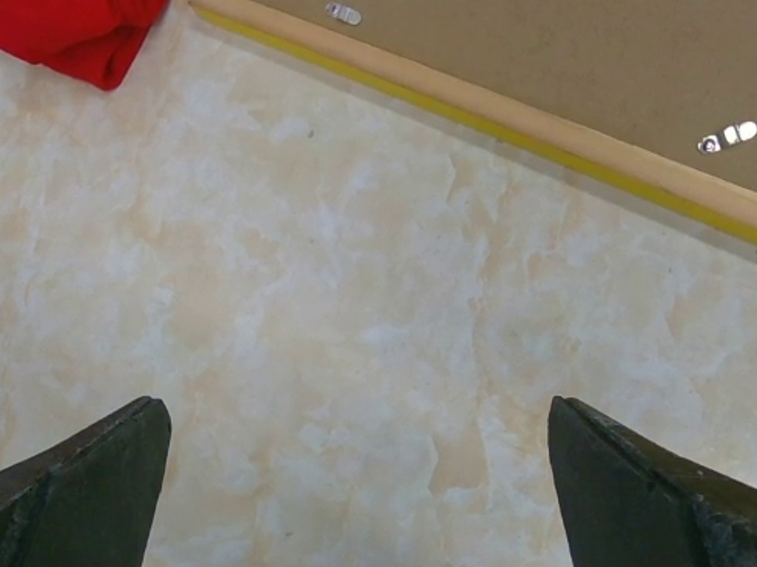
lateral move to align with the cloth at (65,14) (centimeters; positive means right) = -17.3
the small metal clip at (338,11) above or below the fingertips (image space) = above
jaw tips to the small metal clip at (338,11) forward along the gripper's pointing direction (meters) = 0.309
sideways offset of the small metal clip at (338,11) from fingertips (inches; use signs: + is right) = -0.4
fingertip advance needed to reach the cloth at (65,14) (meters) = 0.314
